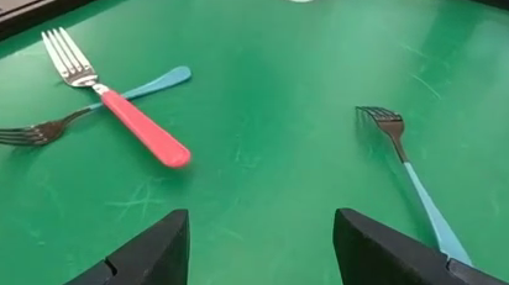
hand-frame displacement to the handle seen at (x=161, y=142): left 2.1 inches, down 1.0 inches and forward 6.3 inches
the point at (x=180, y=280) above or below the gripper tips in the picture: below
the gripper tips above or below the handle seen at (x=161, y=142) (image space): below
